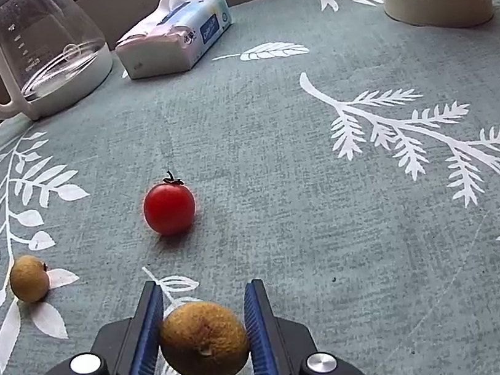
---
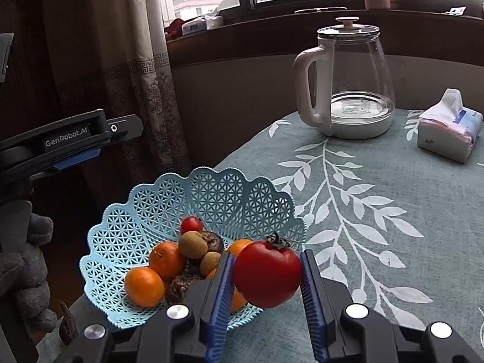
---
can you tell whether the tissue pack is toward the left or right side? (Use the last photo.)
right
